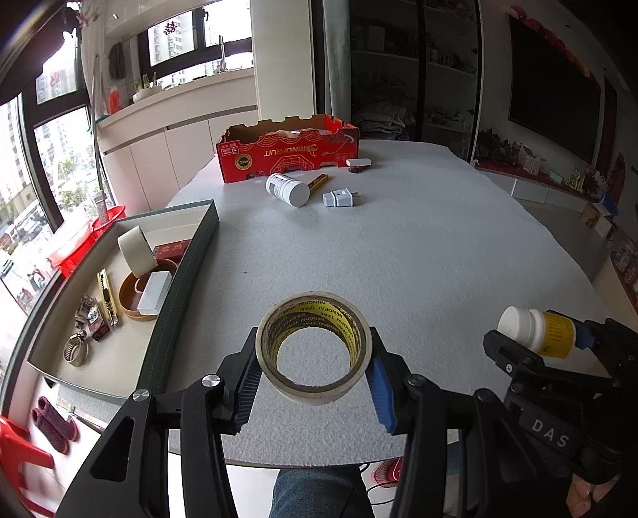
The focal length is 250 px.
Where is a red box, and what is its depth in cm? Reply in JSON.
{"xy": [287, 149], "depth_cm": 44.2}
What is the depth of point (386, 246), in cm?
28.6
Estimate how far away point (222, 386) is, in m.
0.07
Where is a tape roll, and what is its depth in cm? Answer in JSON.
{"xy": [314, 349], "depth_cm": 19.2}
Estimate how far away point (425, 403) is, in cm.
6.3
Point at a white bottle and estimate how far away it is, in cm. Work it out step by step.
Position in the image: (287, 189)
Opposite edges: (282, 201), (292, 178)
Apparent size = √((292 - 282)² + (201 - 178)²) = 25 px
Real size ≈ 3.7 cm
Distance from the camera = focal length × real size / apparent size = 250 × 3.7 / 25 = 37.0 cm
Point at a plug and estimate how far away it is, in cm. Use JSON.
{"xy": [339, 197], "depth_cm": 34.9}
